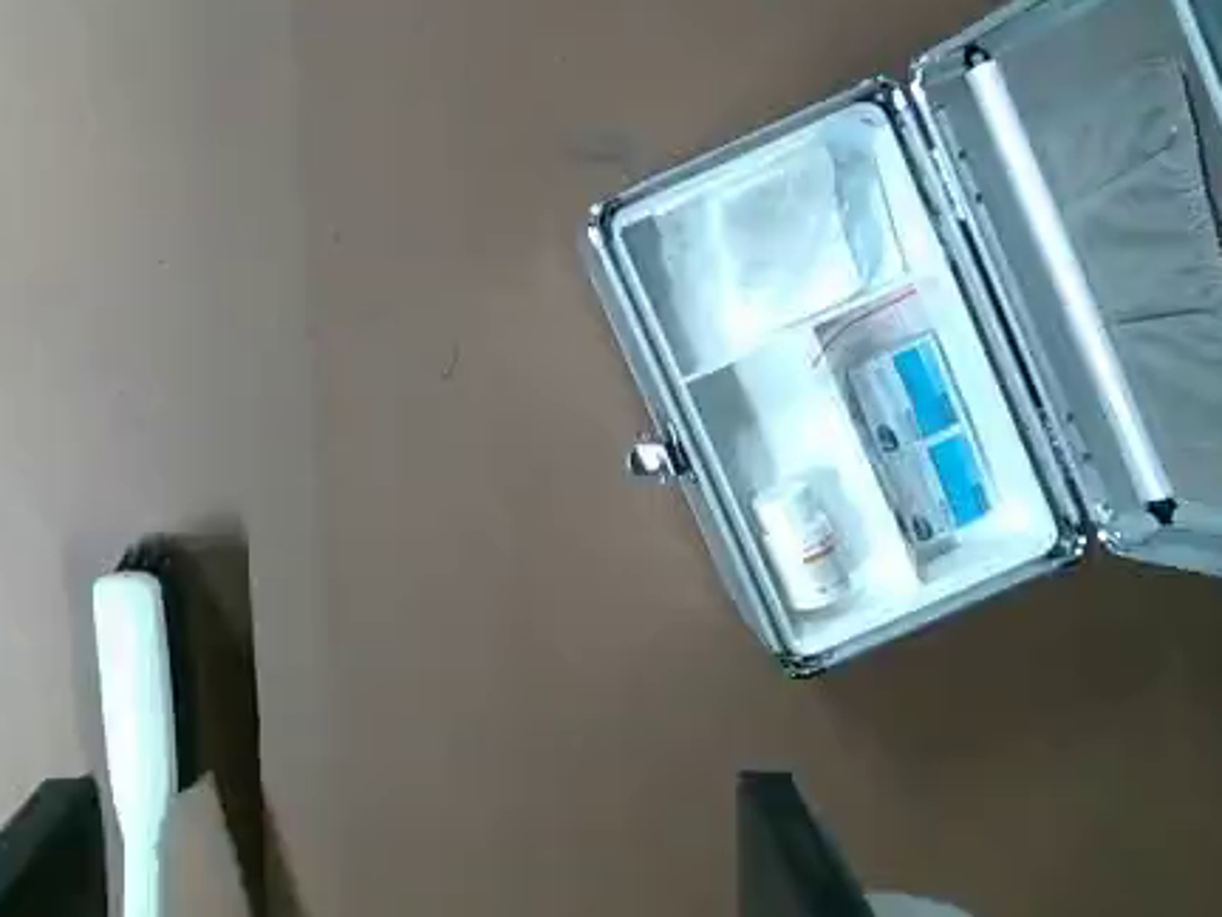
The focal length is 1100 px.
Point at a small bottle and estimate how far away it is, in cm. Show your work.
Location: (799, 525)
Endpoints: (781, 489), (829, 604)
Size in pixels = √((829 - 781)² + (604 - 489)²) = 125 px
Actual size ≈ 6.0 cm
Distance = focal length × actual size / size in pixels = 1100 × 6.0 / 125 = 52.8 cm
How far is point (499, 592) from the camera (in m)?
0.645
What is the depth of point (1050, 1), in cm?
42.9
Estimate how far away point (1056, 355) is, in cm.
50.7
